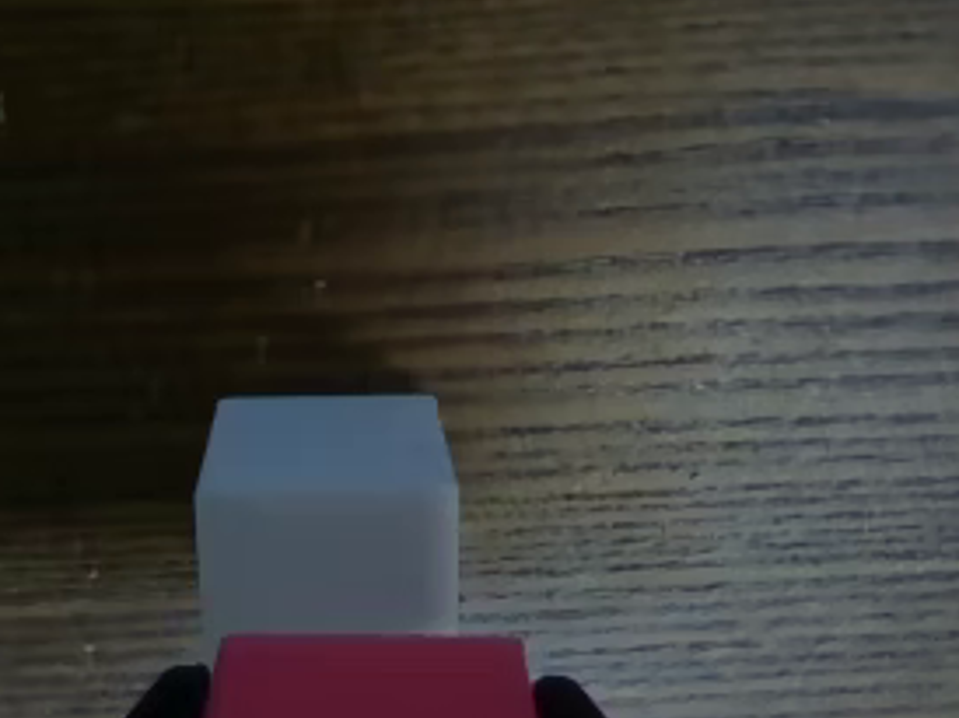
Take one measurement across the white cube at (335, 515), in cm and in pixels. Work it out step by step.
Physical size ≈ 2.6 cm
Endpoints: (194, 523), (456, 510)
Size in pixels = √((456 − 194)² + (523 − 510)²) = 262 px
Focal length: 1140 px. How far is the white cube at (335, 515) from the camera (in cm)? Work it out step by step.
Depth = focal length × physical size / size in pixels = 1140 × 2.6 / 262 = 11.3 cm
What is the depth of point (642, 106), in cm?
12.8
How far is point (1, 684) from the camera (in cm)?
14.4
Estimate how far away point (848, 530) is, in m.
0.143
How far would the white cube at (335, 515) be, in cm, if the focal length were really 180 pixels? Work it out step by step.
Depth = focal length × physical size / size in pixels = 180 × 2.6 / 262 = 1.8 cm
